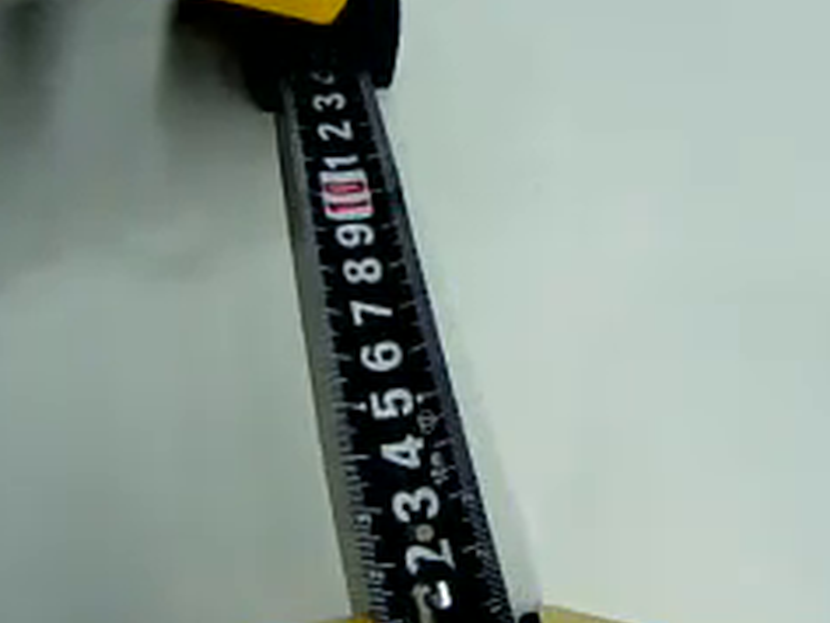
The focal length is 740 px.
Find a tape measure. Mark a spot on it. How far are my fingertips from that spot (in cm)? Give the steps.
Where the fingertips would meet: at (451, 605), depth ≈ 12.5 cm
Tape measure: at (407, 495), depth ≈ 12.2 cm
Forward = object depth − fingertip depth = 12.2 − 12.5 = -0.3 cm
Right of the fingertips ≈ -0.8 cm
Down from the fingertips ≈ -2.3 cm
Distance = √(forward² + right² + down²) = √((-0.3)² + (-0.8)² + (-2.3)²) = 2.5 cm
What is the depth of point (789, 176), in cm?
17.4
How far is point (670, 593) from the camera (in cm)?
12.6
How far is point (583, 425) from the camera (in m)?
0.145
